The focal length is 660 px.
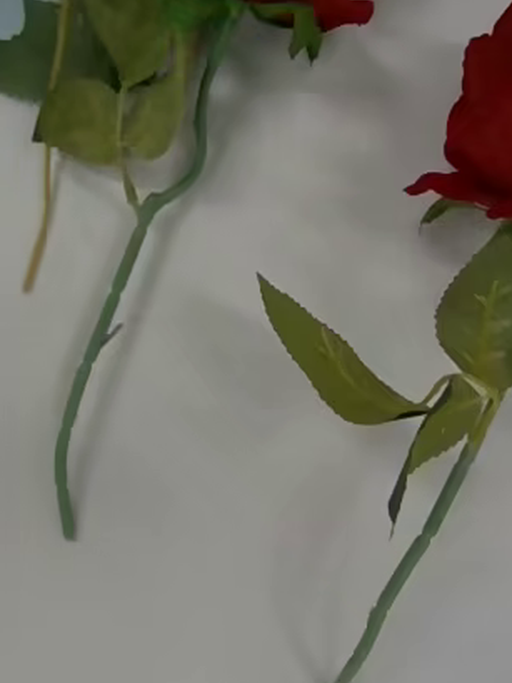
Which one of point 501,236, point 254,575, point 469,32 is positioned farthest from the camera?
point 254,575

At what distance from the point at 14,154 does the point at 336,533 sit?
223mm

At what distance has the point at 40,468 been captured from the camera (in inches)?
12.44

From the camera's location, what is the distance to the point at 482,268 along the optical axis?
0.686ft

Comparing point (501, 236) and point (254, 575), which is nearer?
point (501, 236)

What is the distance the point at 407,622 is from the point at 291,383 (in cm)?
12.0

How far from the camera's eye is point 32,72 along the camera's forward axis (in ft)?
0.940

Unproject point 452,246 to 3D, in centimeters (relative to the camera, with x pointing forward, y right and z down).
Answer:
(26.5, 7.6, -3.6)

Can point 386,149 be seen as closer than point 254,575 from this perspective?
Yes

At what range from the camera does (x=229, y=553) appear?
30.0cm

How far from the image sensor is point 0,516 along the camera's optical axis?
1.064 feet

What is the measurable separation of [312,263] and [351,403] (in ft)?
0.281

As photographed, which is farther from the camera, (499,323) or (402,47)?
(402,47)

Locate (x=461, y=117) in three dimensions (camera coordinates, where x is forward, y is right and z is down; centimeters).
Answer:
(21.2, 6.3, -6.8)

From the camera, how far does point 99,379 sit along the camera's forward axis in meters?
0.304

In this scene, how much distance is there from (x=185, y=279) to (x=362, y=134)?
9.2 centimetres

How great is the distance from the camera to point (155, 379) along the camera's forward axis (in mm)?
297

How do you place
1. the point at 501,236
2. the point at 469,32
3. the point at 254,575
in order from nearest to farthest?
the point at 501,236, the point at 469,32, the point at 254,575

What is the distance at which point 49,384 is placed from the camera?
0.309 m

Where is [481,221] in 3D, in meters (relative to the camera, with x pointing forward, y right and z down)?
(0.261, 0.086, -0.045)

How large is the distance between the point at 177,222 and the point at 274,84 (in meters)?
0.067

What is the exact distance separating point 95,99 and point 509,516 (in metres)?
0.238

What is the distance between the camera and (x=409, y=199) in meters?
0.266
